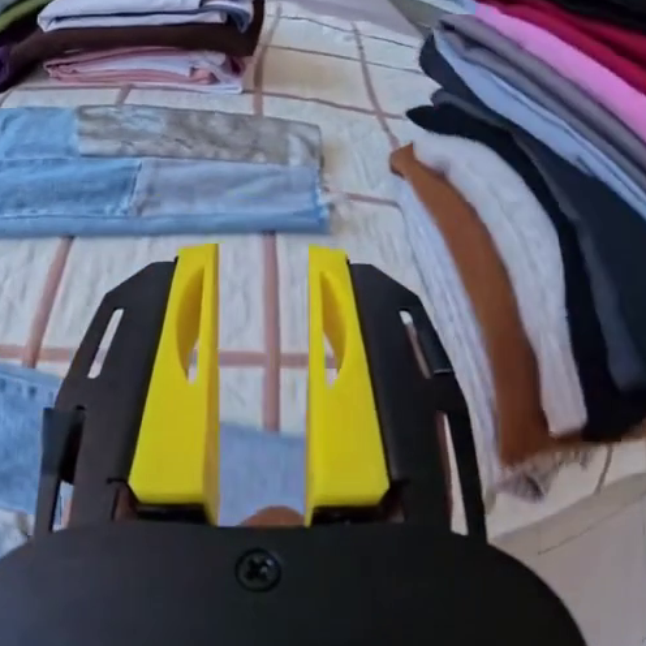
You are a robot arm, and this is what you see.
Q: From point (80, 199), how far is point (554, 176) in centimeters? Number only.
A: 41.6
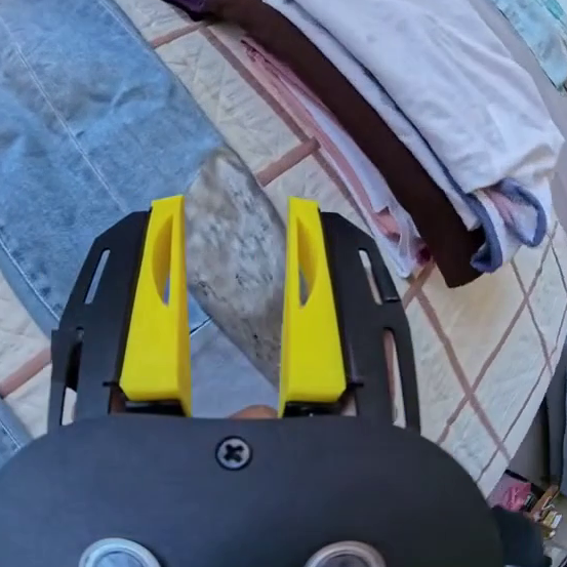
Q: From point (282, 160), how far is point (210, 399) in centimeters? Number only.
A: 21.6
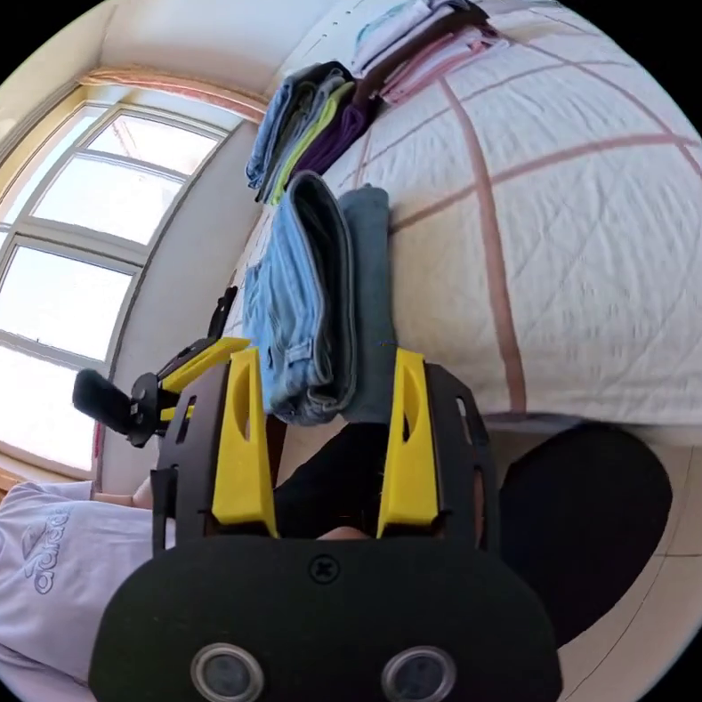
Q: From point (165, 323), how far is point (391, 180) in centimeters? Number only.
A: 135.8
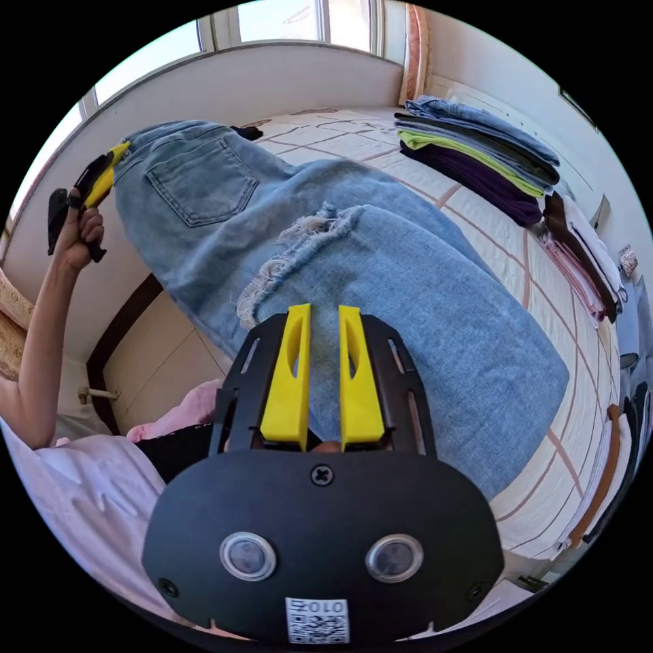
Q: From point (404, 226), how far is point (489, 372) in centimeters? Number only.
A: 15.7
